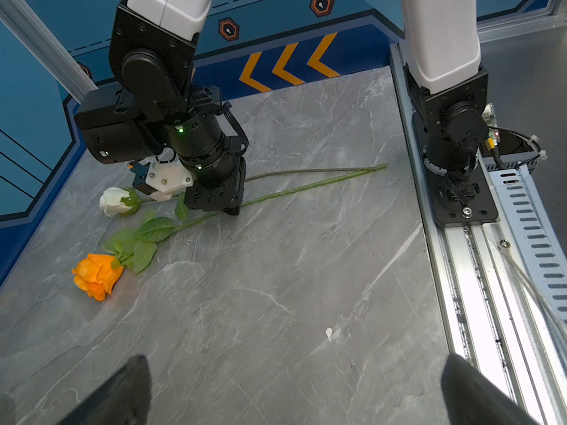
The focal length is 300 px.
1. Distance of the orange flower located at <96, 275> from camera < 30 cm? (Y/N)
N
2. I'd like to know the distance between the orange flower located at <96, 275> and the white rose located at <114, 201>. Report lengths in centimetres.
around 12.5 cm
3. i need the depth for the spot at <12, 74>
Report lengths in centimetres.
around 63.4 cm
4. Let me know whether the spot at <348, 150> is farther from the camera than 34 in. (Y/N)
N
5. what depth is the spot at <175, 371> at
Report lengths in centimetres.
around 37.9 cm
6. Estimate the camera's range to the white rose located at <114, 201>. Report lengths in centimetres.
around 52.7 cm
